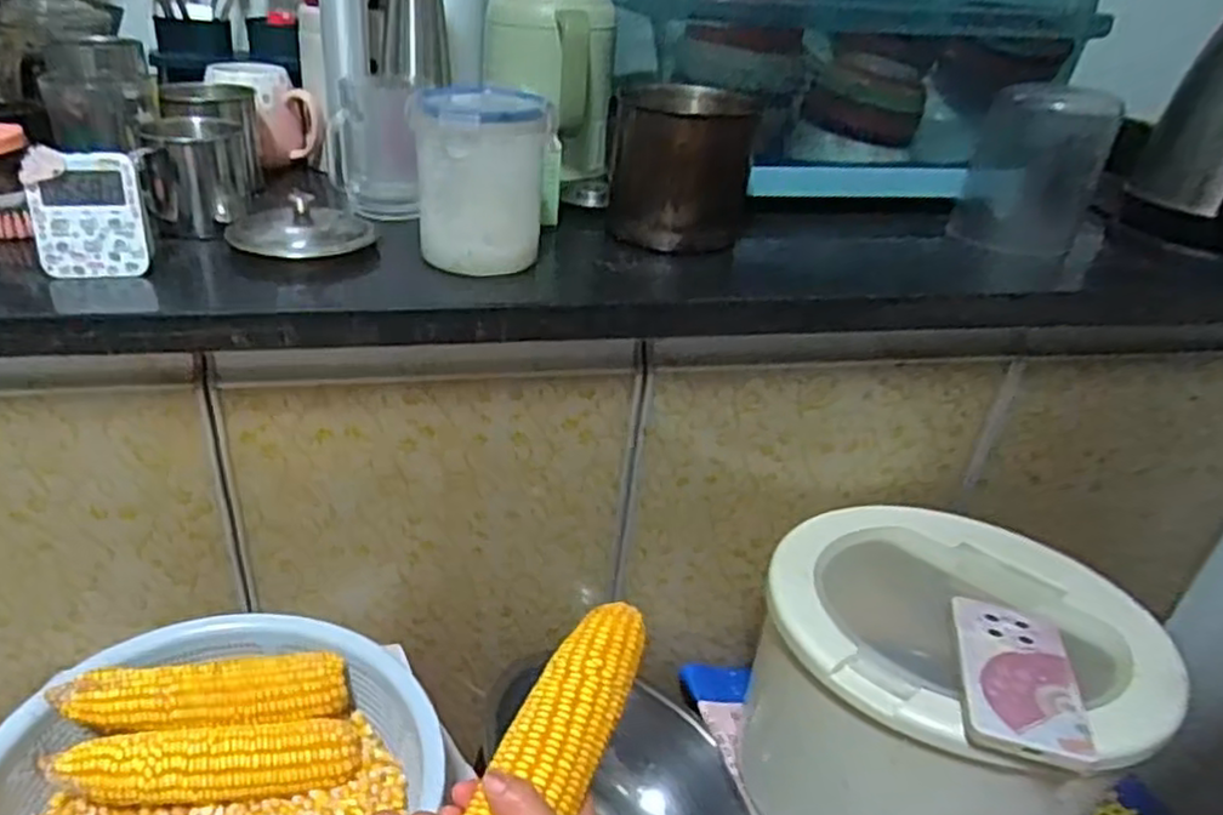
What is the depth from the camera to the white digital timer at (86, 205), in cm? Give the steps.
Opposite edges: (28, 213), (148, 213)
Physical size across the view: about 8.6 cm
Size in pixels = 148 - 28 = 120 px
Focal length: about 830 px
Distance = focal length * physical size / size in pixels = 830 * 8.6 / 120 = 59.5 cm
